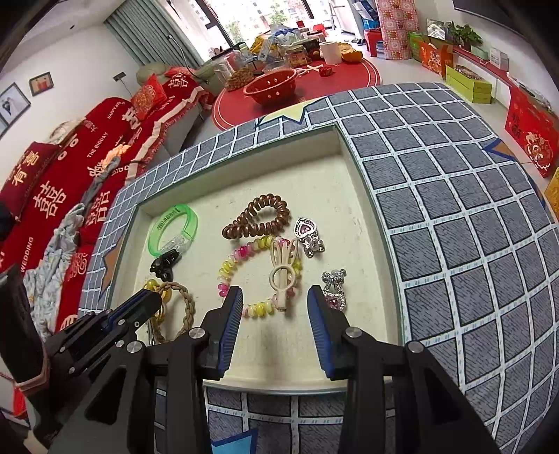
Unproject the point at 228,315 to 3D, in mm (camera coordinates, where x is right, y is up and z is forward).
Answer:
(-21, -35, 93)

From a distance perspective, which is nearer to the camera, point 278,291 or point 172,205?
point 278,291

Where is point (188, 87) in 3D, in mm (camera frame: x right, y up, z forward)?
(-798, 1412, 1524)

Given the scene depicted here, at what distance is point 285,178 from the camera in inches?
8.55

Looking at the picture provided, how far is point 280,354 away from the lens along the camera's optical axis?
137 millimetres

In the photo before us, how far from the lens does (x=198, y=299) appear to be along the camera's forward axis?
18.7cm

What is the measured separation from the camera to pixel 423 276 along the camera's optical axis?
124mm

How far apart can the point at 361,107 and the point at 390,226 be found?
190 millimetres

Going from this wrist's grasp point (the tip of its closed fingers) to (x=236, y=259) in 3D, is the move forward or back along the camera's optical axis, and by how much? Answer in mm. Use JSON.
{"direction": "forward", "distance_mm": 53}

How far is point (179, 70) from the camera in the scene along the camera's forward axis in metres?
1.734

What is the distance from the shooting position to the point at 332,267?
0.155m

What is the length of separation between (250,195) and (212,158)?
13.5 centimetres

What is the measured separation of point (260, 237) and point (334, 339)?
128 millimetres

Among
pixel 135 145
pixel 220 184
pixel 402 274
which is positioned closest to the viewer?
pixel 402 274

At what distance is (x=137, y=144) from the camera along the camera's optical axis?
1.100 m

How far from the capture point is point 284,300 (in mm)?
147

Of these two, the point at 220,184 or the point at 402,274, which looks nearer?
the point at 402,274

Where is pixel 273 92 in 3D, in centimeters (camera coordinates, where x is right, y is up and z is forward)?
(-0.2, 42.2, 51.8)

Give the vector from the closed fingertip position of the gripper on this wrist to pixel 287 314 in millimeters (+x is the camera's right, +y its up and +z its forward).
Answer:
(9, -19, 21)

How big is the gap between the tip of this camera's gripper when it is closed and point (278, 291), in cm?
2.0

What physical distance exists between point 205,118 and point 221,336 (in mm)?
2390

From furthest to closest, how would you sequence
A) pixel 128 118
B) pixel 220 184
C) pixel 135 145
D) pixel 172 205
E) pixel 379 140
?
pixel 128 118 → pixel 135 145 → pixel 172 205 → pixel 220 184 → pixel 379 140

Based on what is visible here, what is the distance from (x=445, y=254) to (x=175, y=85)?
2.240 metres

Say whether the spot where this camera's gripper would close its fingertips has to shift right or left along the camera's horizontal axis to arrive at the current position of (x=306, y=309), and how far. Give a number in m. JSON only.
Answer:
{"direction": "right", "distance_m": 0.023}

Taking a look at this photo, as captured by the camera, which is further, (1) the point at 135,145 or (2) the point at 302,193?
(1) the point at 135,145

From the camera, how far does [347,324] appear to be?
87 mm

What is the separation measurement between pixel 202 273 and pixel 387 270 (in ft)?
0.531
